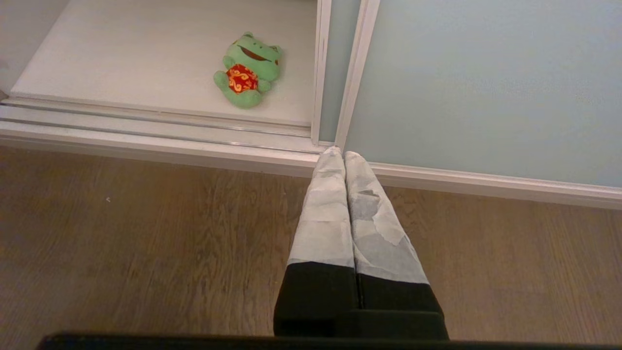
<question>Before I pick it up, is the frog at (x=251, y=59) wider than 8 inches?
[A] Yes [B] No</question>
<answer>[B] No</answer>
